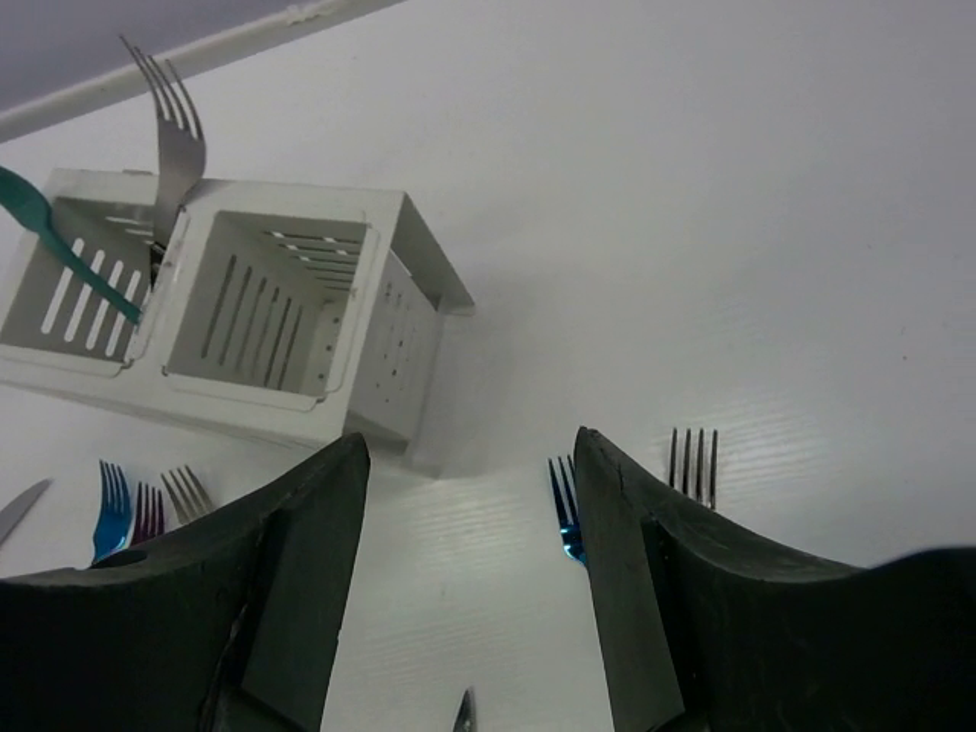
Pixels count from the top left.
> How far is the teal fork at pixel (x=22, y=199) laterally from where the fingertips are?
Left: 206 mm.
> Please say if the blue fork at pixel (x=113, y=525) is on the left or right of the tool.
Left.
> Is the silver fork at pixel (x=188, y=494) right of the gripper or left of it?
Left.
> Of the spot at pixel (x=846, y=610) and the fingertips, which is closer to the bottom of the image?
The spot at pixel (x=846, y=610).
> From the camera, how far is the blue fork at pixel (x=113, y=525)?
376 mm.
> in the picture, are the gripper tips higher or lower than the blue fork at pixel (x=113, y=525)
Higher.
